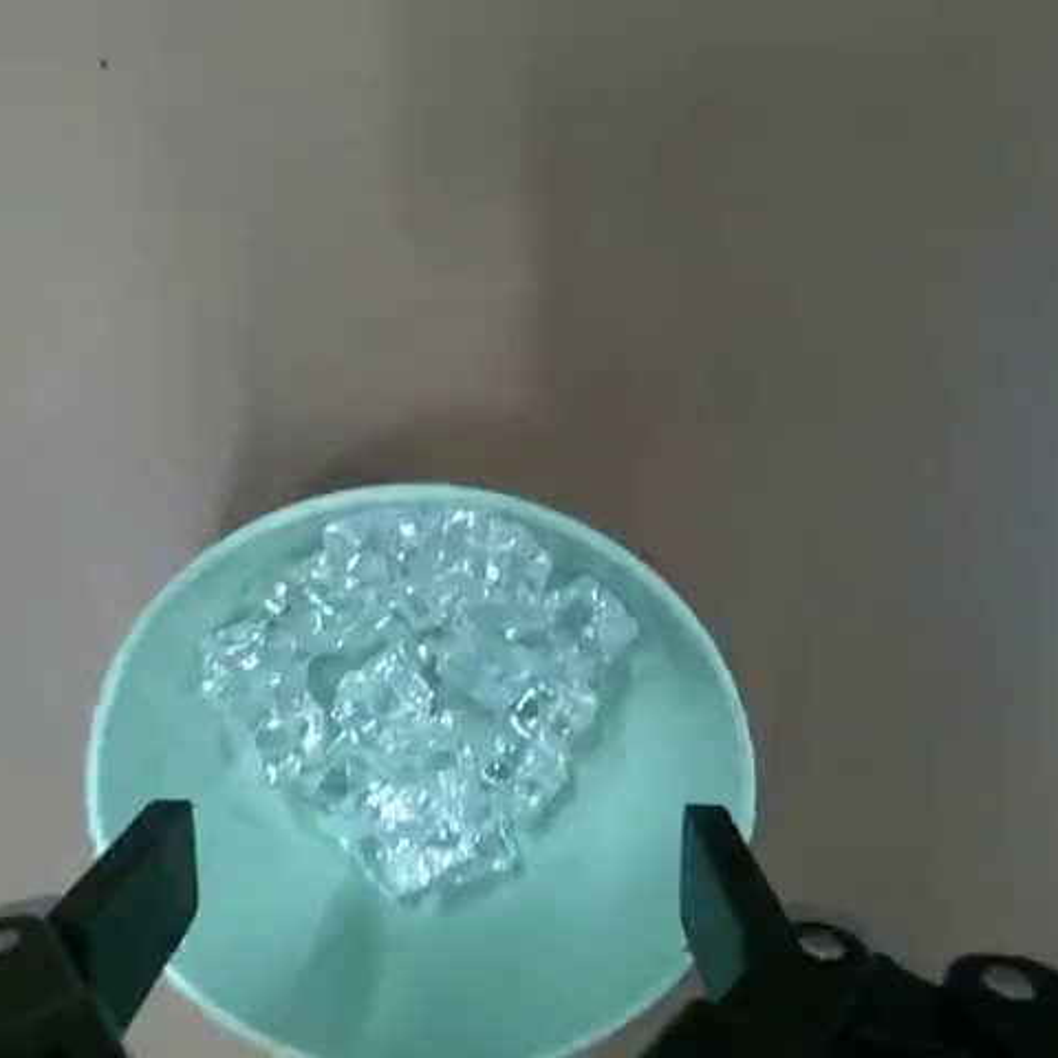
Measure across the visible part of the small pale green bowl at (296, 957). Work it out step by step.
Physical span ≈ 13.2 cm
Edges: (87, 771), (752, 771)
Span in pixels = 752 - 87 = 665 px
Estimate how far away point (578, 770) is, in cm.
20.8
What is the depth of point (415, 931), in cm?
21.2
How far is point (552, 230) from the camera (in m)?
0.20
